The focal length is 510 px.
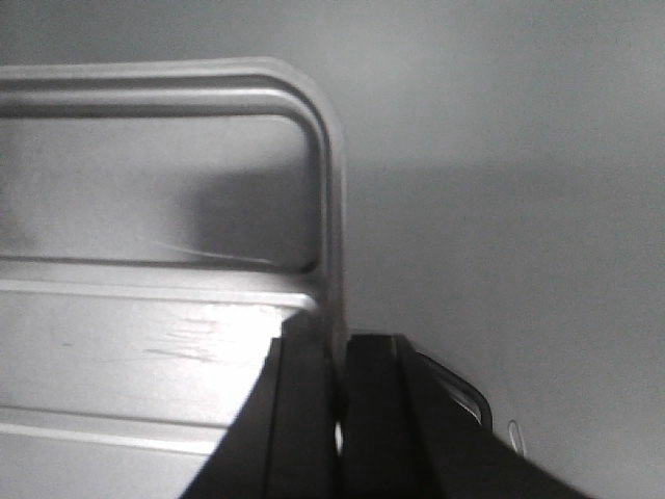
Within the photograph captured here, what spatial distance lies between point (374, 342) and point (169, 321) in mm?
65

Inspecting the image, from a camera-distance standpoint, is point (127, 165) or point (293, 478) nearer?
point (293, 478)

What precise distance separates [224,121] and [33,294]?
77mm

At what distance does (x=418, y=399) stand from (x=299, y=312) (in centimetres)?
4.9

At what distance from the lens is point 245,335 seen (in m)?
0.140

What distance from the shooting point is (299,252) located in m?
0.133

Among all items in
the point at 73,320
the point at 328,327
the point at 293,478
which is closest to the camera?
the point at 293,478

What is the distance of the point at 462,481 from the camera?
65mm

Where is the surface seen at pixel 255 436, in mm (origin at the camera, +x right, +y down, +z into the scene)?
(-12, 31, 78)

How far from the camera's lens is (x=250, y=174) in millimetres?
131

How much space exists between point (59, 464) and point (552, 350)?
1005mm

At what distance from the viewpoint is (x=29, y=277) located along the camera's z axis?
14.8 cm

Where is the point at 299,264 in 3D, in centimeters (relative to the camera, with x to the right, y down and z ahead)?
(-0.8, 0.9, 13.3)

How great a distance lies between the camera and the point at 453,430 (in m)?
0.078

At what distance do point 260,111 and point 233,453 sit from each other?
3.27 inches

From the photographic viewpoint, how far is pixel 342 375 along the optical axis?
0.335ft

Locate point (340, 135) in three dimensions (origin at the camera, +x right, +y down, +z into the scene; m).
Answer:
(0.002, -0.024, 0.125)

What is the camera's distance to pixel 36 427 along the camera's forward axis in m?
0.157

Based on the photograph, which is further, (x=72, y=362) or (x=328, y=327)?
(x=72, y=362)

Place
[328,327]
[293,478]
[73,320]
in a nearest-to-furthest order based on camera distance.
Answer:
[293,478] → [328,327] → [73,320]

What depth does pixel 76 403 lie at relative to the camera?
15.5 centimetres

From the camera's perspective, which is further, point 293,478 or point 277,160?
point 277,160

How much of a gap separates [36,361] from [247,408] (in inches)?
3.90
